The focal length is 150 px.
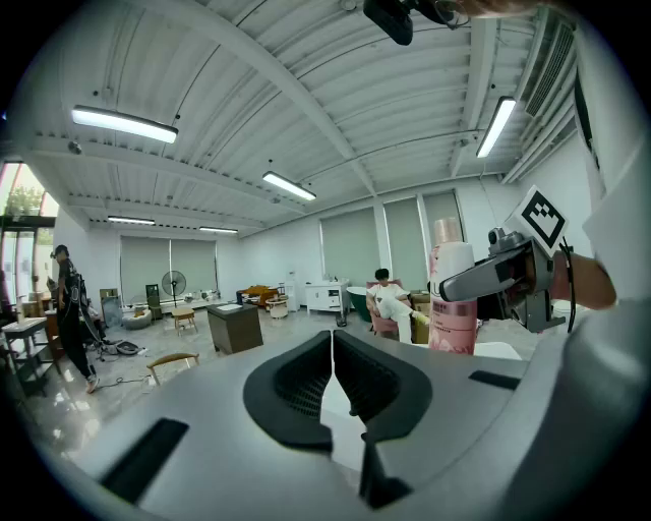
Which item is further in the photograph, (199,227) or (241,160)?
(199,227)

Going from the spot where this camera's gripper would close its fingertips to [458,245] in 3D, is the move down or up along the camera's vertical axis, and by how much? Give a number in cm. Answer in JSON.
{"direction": "up", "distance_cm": 6.8}

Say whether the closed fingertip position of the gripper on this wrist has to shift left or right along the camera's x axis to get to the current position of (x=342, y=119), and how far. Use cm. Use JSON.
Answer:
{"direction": "right", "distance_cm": 17.6}

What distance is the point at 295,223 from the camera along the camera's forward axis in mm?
4550

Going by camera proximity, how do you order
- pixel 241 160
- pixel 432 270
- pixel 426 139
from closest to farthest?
pixel 432 270
pixel 426 139
pixel 241 160

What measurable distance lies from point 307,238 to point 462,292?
14.136 feet

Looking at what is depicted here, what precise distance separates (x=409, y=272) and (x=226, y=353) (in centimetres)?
369.8

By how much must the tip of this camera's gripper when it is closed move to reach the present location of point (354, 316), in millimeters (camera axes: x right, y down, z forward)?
(616, 1249, 3133)

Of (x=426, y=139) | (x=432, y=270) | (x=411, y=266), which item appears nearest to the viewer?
(x=432, y=270)

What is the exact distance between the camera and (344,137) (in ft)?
5.549

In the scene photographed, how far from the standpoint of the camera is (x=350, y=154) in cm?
185.8

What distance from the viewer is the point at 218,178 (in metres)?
2.002

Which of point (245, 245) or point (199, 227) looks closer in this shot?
point (199, 227)

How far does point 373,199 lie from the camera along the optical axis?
3457 millimetres

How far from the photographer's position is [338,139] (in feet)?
5.140

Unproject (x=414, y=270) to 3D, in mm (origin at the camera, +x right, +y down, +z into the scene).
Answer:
(1960, 264, 3131)

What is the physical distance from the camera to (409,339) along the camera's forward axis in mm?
1542

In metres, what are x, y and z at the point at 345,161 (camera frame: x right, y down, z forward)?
(0.274, -1.401, 1.987)

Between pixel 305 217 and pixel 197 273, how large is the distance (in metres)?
3.939

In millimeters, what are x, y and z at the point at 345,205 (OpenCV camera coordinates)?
(490, -1376, 3813)

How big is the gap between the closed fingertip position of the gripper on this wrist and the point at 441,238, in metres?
0.170

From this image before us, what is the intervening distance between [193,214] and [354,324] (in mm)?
4533

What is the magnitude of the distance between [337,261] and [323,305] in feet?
3.937

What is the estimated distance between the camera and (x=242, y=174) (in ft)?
7.243

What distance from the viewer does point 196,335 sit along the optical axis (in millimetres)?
2378

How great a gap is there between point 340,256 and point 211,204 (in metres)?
3.418

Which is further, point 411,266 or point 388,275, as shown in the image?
point 411,266
